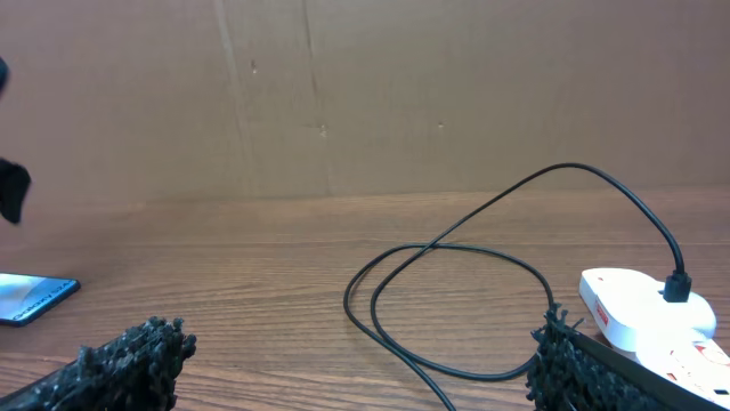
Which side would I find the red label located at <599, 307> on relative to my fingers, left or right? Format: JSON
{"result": "right"}
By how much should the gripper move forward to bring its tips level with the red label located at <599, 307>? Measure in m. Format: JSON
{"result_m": 0.165}
